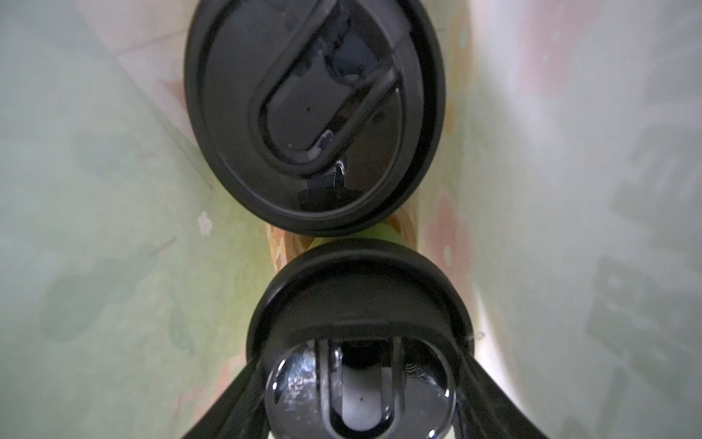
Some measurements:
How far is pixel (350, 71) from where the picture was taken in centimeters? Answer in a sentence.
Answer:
The depth at pixel (350, 71) is 6.8 centimetres.
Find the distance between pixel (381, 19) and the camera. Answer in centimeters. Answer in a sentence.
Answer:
Pixel (381, 19) appears at a camera distance of 6.2 centimetres.
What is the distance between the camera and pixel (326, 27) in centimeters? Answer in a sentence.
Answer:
The camera sees pixel (326, 27) at a depth of 6.4 centimetres.
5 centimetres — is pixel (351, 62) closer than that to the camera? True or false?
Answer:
false
